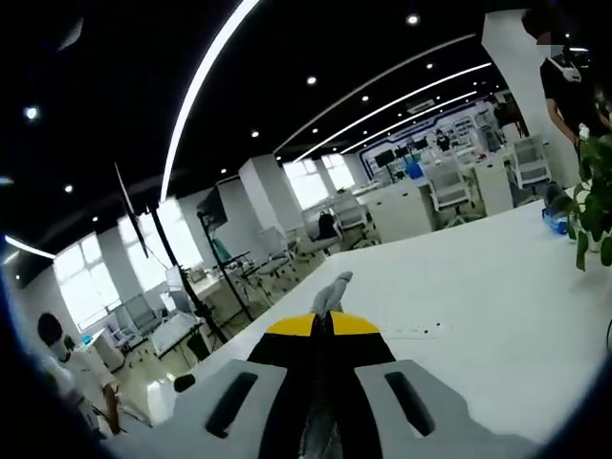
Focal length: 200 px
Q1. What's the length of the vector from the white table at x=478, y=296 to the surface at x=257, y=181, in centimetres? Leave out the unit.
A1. 457.6

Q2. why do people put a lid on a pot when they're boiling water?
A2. it traps the heat so the water boils faster.

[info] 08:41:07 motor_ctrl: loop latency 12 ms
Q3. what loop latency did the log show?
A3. 12 ms

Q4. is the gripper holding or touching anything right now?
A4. there's a small grey object right at its tips, but it's hard to tell if it's actually gripped.

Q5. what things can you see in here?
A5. white tables, office chairs, monitors, a plant, two people, windows, ceiling lights and the gripper

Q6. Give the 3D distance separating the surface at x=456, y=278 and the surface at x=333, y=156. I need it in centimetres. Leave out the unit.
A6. 562.3

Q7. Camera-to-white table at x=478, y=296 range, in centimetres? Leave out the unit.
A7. 35.2

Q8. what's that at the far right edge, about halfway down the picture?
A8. it's a leafy green plant.

